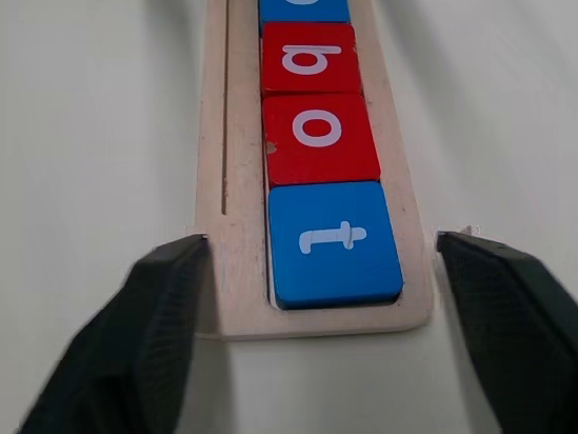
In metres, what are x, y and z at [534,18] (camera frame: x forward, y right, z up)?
(0.161, 0.097, 0.078)

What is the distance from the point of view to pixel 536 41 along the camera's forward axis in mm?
155

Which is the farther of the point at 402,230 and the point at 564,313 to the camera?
the point at 402,230

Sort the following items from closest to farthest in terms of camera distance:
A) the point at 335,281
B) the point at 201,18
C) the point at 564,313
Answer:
the point at 564,313 → the point at 335,281 → the point at 201,18

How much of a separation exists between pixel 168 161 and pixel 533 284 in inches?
3.92

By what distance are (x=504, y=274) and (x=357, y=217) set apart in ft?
0.112

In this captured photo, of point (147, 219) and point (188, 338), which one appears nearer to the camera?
point (188, 338)

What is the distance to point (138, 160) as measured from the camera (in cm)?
12.6

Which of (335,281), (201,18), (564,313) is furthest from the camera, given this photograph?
(201,18)

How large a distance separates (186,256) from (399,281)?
47 mm

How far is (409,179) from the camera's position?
11.7cm

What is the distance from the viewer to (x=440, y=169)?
127 mm

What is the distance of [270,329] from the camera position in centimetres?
9.5

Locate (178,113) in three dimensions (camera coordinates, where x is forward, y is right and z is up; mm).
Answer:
(133, -36, 34)

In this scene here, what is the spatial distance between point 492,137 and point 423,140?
0.91 inches

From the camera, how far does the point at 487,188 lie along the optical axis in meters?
0.125

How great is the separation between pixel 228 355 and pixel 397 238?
2.00 inches

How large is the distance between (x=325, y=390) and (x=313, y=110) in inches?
2.80

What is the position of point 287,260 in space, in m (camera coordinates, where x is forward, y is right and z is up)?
(0.094, 0.000, -0.010)

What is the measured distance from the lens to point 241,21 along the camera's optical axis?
137 millimetres

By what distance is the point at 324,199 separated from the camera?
0.101 meters

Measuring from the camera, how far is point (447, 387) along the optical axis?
97 mm

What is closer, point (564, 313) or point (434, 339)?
point (564, 313)
